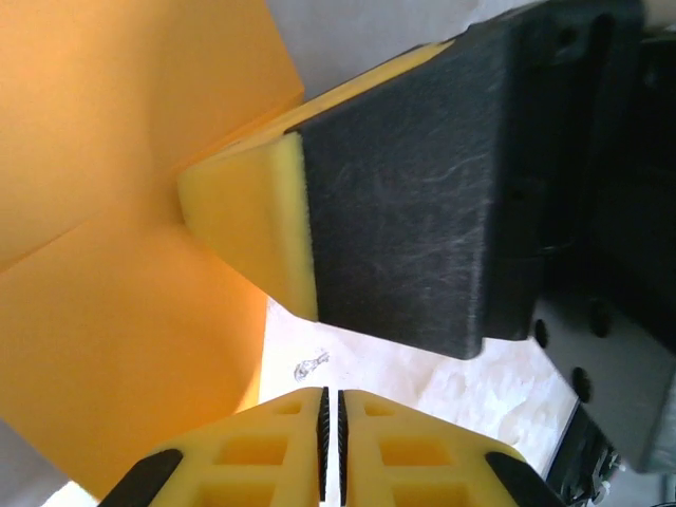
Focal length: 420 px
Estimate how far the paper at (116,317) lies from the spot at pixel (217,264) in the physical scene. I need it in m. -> around 0.026m
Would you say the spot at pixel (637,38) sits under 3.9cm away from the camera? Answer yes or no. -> no
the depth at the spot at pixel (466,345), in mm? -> around 80mm
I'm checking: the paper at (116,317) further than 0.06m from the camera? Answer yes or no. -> yes
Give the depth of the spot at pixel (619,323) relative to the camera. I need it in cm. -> around 6.6cm
